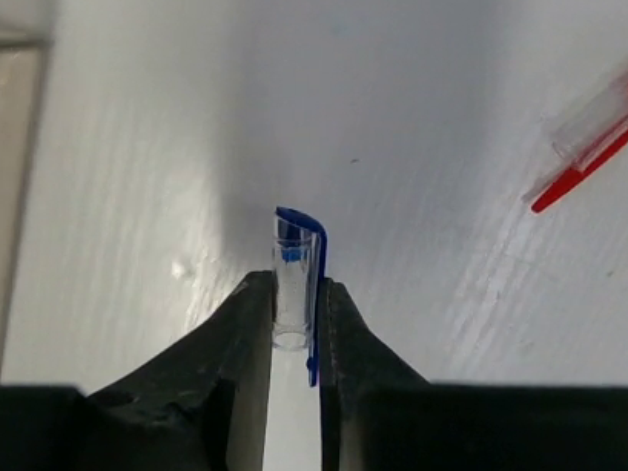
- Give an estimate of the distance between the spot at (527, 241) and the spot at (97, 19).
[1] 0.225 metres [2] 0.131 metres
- [2]
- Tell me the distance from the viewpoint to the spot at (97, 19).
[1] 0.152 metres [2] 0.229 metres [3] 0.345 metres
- [1]
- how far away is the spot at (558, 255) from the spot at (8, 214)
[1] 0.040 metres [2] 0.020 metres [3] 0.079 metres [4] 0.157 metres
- [4]
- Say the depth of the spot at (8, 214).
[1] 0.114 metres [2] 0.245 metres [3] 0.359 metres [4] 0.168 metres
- [4]
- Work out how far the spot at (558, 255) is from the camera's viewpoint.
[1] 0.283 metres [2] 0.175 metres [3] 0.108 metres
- [2]
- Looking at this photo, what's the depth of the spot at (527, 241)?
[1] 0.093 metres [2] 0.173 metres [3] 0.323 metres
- [2]
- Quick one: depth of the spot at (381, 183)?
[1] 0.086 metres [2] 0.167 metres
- [2]
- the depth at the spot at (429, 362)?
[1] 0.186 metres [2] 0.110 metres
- [1]
